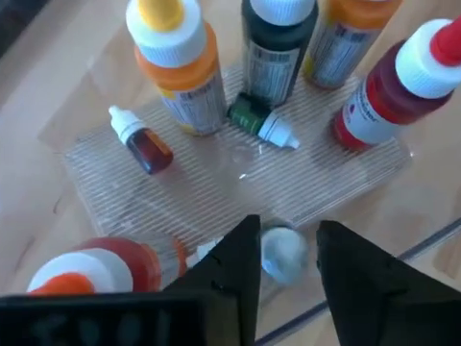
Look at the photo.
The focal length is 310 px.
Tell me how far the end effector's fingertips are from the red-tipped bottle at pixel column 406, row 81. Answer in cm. 7.7
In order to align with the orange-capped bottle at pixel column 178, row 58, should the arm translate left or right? left
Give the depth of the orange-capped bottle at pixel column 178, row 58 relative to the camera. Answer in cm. 12.1
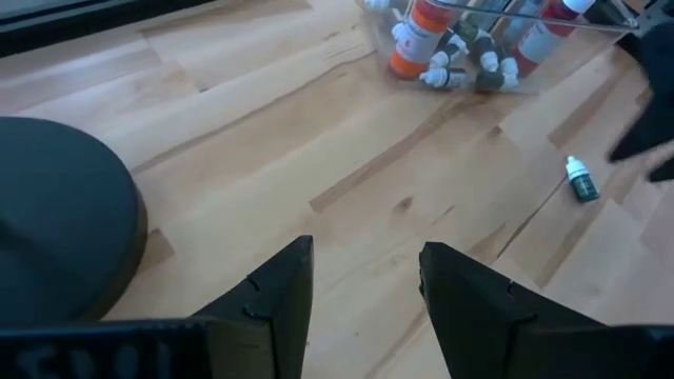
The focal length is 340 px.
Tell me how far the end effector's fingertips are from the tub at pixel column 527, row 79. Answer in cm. 37.9
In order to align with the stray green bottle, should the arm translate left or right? right
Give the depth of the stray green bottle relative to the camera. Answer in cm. 33.6
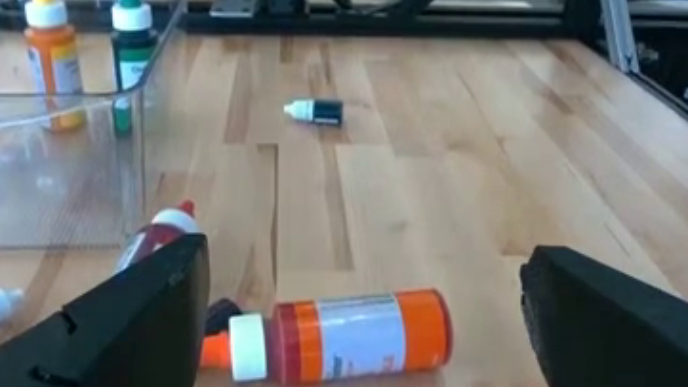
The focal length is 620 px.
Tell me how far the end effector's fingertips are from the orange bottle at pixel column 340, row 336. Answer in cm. 17.6
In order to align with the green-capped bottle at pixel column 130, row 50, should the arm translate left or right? left
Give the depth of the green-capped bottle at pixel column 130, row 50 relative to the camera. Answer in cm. 43.8
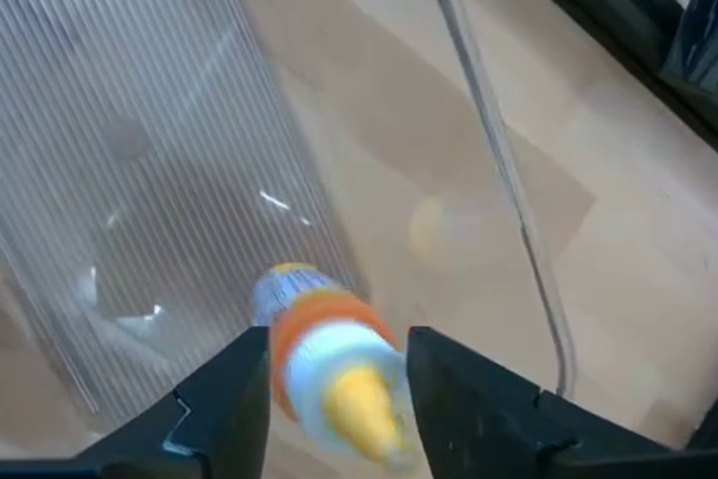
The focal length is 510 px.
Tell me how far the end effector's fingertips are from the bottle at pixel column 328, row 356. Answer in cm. 0.5
